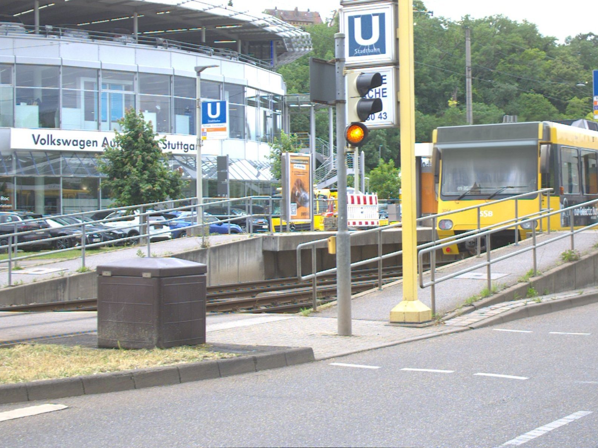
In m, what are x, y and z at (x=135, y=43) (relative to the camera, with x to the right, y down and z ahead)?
(-8.55, -9.40, 67.18)

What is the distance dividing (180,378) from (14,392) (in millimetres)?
1582

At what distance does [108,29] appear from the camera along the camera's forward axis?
219 ft

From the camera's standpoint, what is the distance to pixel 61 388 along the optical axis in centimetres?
946

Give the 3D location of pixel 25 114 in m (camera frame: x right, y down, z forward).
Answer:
(-13.54, -5.41, 63.40)

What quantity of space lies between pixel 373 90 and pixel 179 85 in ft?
209

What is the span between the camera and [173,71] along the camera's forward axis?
226 feet

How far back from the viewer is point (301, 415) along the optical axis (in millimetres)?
8883

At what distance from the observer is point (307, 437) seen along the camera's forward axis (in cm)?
817

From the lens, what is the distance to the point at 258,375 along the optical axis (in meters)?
11.1

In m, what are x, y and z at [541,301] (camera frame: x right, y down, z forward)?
(3.50, 1.11, 18.51)

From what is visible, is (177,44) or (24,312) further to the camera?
(177,44)

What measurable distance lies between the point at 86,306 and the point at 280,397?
10186 mm

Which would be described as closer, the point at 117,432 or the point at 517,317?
the point at 117,432

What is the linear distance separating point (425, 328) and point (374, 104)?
293 centimetres

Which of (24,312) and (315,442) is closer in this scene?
(315,442)

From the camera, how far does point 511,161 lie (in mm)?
28837

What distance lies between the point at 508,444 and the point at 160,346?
466 cm

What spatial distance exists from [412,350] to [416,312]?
7.34ft

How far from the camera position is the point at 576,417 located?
9155mm

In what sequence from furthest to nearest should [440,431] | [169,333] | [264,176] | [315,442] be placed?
[264,176], [169,333], [440,431], [315,442]

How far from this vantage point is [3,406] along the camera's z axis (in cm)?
914

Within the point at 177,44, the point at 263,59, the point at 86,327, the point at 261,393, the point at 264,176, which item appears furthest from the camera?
the point at 263,59
